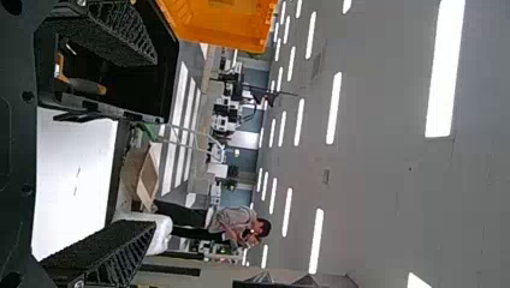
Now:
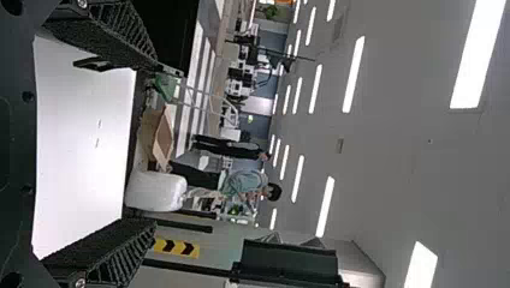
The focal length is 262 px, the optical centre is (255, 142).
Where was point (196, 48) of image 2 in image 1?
[181, 87]
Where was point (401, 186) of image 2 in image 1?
[388, 215]
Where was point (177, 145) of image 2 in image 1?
[162, 184]
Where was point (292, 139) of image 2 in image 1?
[279, 172]
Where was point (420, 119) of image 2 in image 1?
[399, 148]
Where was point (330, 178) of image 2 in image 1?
[319, 210]
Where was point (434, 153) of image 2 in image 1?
[416, 180]
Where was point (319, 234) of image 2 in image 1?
[312, 270]
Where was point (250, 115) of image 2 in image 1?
[237, 150]
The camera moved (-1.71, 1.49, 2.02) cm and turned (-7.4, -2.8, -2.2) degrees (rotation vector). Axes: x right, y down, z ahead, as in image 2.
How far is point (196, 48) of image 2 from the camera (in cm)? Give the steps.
Same point in image 1: (181, 87)
Lens distortion: small
With the camera's turn undone = (181, 87) rotated by (7.4, 2.8, 2.2) degrees = (195, 49)
Disparity in x = 195 - 196 = -1 px, too small to triangulate
Depth by eye ≈ 442.9 cm
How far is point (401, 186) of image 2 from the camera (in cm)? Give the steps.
Same point in image 1: (388, 215)
Lens distortion: small
With the camera's turn undone = (388, 215) rotated by (7.4, 2.8, 2.2) degrees = (398, 186)
Disparity in x = 398 - 401 = -3 px, too small to triangulate
Depth by eye ≈ 265.1 cm
